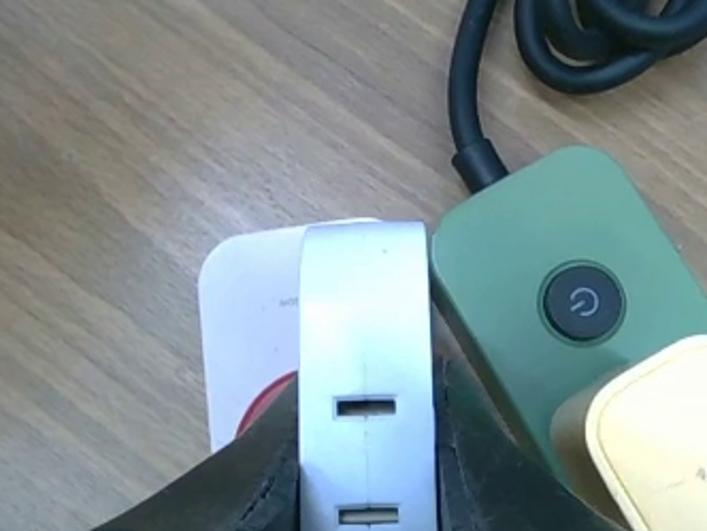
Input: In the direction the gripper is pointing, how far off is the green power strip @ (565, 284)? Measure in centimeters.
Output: 2.5 cm
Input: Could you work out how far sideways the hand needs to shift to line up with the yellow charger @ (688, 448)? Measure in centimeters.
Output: 4.3 cm to the right
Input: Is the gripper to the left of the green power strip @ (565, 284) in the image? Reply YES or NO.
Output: YES
